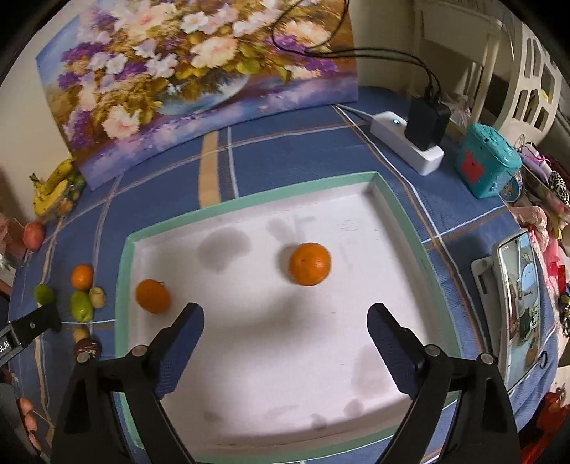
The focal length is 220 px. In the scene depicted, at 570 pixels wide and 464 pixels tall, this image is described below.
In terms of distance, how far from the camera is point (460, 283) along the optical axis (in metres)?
0.167

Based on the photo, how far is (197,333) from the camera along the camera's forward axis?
0.313ft

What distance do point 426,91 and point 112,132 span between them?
49.4cm

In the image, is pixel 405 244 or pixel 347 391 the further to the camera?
pixel 405 244

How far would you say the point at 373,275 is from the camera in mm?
185

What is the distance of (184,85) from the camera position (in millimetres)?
260

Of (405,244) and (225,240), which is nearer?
(405,244)

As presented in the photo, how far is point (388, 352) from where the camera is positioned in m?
0.079

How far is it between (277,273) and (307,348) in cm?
7.2

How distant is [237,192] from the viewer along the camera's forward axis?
245mm

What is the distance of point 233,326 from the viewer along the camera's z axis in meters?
0.178

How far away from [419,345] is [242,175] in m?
0.251

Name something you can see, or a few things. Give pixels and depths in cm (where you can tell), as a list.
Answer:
- phone (520, 296)
- power strip (406, 142): 23.5 cm
- teal box (488, 160)

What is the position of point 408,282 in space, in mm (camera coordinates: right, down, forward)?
(114, 34, 176)

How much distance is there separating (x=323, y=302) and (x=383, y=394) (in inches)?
3.83

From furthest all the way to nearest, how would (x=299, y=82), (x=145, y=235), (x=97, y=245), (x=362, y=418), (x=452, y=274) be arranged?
1. (x=299, y=82)
2. (x=97, y=245)
3. (x=145, y=235)
4. (x=452, y=274)
5. (x=362, y=418)

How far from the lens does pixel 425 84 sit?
33.6cm

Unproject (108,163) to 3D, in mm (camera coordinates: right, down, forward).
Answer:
(-349, -161, 308)
